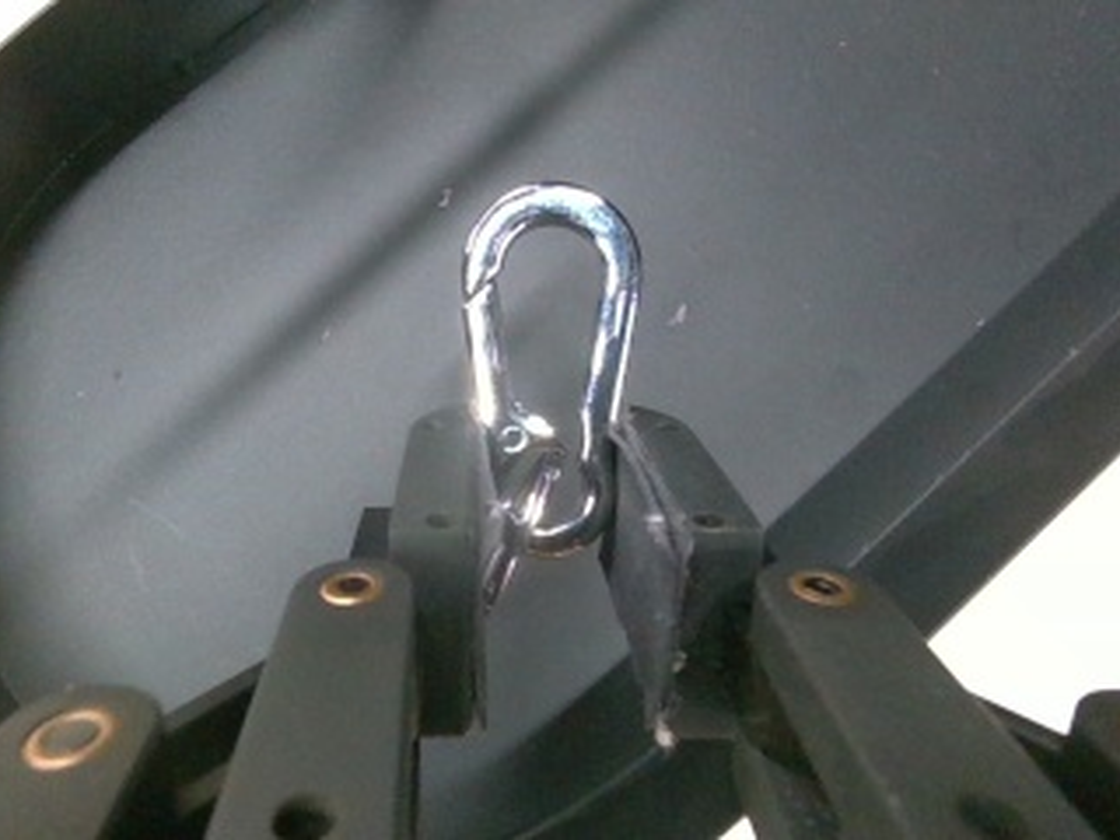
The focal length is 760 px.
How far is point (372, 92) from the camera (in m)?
0.140
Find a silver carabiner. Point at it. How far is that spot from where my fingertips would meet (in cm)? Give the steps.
Where the fingertips would meet: at (537, 470), depth ≈ 11.4 cm
Silver carabiner: at (540, 204), depth ≈ 9.7 cm
Forward = object depth − fingertip depth = 9.7 − 11.4 = -1.7 cm
Right of the fingertips ≈ -0.1 cm
Down from the fingertips ≈ -3.5 cm
Total distance = √(forward² + right² + down²) = √((-1.7)² + (-0.1)² + (-3.5)²) = 3.9 cm
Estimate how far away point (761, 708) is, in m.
0.074
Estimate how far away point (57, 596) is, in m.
0.131
